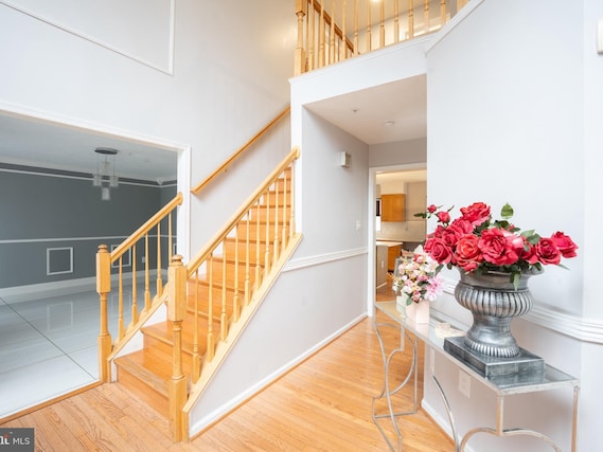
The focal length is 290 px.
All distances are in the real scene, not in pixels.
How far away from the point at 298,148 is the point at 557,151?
6.19 ft

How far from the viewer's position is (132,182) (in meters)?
6.64

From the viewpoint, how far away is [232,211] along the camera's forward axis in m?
3.36

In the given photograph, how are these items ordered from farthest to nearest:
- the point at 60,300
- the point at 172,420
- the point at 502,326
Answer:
the point at 60,300, the point at 172,420, the point at 502,326

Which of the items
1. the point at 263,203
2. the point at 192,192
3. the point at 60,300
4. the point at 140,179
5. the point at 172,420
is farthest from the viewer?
the point at 140,179

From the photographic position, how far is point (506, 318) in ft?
3.63

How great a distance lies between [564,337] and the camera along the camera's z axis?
1.15m

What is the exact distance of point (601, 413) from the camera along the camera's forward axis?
1.06 meters

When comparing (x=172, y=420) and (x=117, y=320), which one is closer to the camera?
(x=172, y=420)

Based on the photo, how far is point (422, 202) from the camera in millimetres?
7114

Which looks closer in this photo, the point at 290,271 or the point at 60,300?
the point at 290,271

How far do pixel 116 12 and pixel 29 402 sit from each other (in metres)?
3.07

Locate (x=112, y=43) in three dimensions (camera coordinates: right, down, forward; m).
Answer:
(-1.55, -1.49, 2.33)

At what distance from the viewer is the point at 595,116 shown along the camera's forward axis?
3.49ft

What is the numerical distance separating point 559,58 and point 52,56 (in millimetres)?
2982

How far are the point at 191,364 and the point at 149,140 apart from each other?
6.33 ft

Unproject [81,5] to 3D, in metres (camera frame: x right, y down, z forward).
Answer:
(-1.67, -1.67, 2.16)

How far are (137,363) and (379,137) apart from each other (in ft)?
11.4

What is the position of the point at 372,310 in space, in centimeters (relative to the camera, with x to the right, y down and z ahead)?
(97, 116, 392)

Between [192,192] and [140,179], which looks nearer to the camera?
[192,192]

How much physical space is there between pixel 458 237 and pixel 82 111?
8.68 ft

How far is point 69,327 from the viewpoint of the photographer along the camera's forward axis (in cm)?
344

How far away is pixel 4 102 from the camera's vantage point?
1816 millimetres
